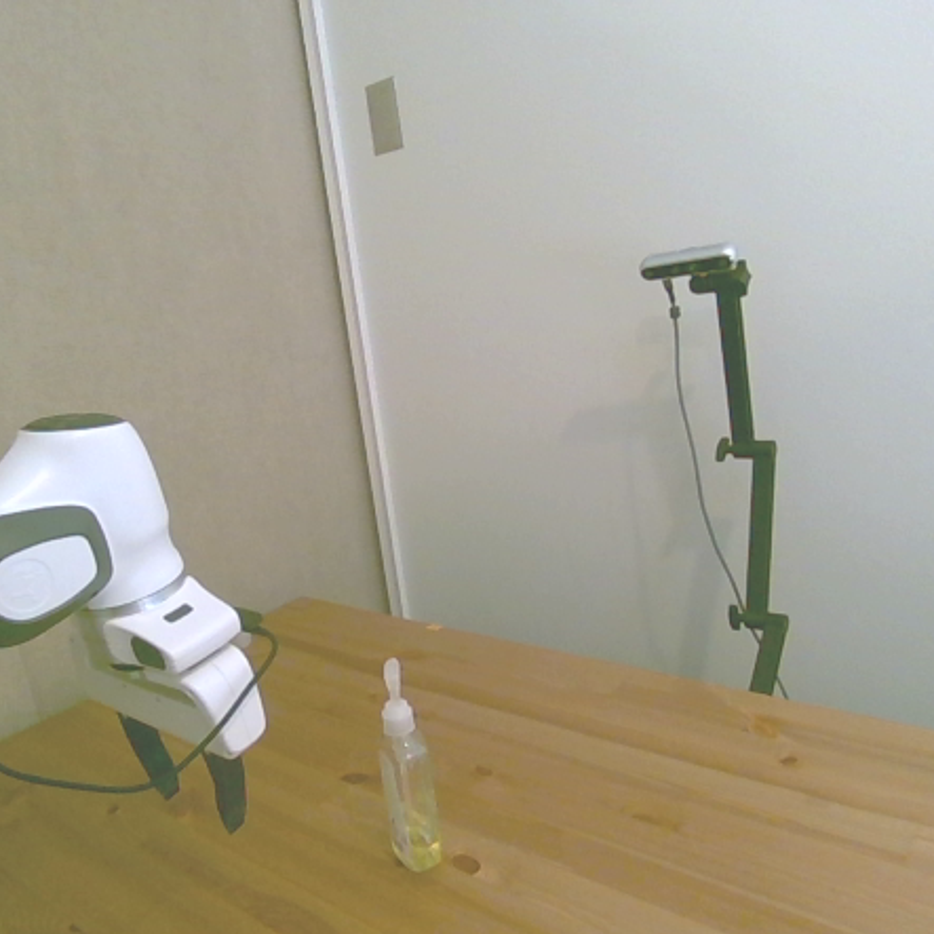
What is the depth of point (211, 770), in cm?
64.4
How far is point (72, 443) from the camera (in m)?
0.55
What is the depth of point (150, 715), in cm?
65.5
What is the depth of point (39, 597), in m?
0.52
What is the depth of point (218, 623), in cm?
59.7
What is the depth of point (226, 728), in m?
0.59
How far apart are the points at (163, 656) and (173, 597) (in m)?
0.05
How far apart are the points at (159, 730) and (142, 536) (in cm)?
21.5
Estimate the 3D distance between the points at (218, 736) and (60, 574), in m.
0.17
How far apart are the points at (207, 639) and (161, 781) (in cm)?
20.9
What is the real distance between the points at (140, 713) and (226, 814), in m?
0.11
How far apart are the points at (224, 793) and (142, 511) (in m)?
0.24
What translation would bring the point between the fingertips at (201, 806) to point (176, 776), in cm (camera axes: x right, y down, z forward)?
-2.9, -1.7, 2.5
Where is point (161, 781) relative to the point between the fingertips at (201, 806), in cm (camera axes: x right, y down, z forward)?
-3.8, -1.7, 1.3
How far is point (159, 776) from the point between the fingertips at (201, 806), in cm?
4.6
